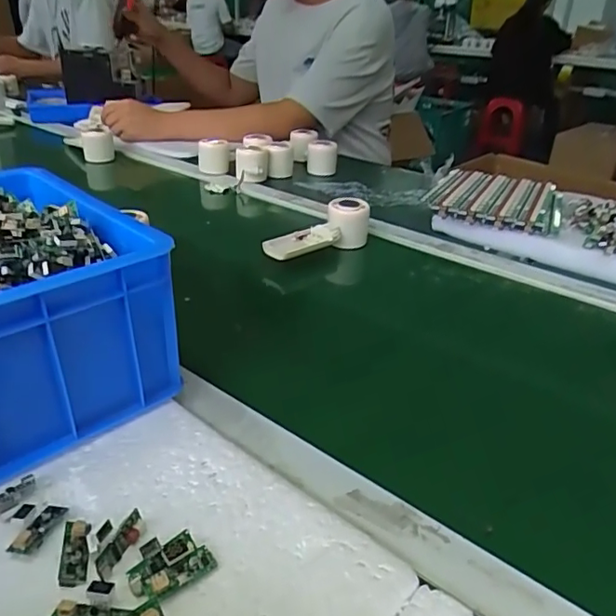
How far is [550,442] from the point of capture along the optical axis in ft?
1.750

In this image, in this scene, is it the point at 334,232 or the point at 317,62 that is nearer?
the point at 334,232

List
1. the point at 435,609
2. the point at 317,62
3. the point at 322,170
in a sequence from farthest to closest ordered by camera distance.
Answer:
the point at 317,62, the point at 322,170, the point at 435,609

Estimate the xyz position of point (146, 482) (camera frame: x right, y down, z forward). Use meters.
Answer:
(-0.105, 0.113, 0.357)

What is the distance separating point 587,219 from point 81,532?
0.698 m

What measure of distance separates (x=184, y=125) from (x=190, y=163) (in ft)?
0.614

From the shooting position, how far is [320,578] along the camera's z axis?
0.302 meters

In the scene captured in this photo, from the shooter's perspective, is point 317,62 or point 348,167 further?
point 317,62

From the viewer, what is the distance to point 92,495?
34.6 centimetres

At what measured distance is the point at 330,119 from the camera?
124.5cm

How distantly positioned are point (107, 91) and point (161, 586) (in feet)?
4.366

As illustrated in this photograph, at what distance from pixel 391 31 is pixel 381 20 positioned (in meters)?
0.038

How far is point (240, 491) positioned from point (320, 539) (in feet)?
0.203

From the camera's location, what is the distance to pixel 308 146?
1002 millimetres

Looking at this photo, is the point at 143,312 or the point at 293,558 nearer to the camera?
the point at 293,558

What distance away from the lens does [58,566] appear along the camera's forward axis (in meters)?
0.298

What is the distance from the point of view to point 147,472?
14.33 inches

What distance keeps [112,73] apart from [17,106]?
27.2 cm

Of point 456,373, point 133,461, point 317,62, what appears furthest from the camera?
point 317,62

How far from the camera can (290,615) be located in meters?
0.284

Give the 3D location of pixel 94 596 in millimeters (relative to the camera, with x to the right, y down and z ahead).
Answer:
(-109, 147, 280)

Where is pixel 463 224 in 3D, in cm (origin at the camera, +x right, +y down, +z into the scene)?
(21.3, -11.4, 75.1)

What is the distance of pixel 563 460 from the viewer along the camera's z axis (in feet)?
1.702
